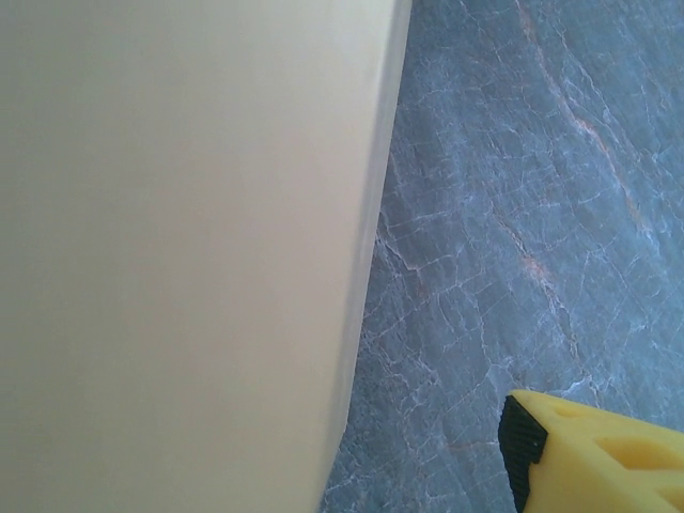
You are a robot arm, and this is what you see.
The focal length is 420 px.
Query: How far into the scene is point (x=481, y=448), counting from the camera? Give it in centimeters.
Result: About 18.2 centimeters.
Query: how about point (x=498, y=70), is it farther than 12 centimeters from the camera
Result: Yes.
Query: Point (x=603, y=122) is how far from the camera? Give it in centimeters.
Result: About 27.3 centimeters.
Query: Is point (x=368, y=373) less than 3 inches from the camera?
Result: No.
